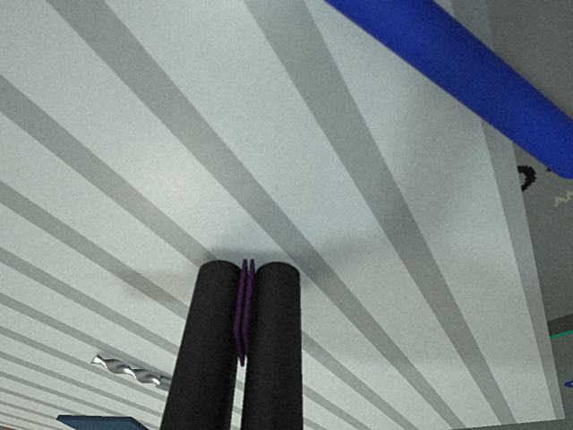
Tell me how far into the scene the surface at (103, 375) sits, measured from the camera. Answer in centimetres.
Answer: 17.4 centimetres.
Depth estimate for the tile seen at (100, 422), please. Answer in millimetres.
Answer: 227 millimetres.
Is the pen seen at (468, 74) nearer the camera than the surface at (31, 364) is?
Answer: Yep.
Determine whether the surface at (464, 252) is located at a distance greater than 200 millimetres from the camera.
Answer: Nope.
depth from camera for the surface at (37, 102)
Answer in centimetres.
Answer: 6.7 centimetres.
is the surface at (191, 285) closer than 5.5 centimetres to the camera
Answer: Nope.
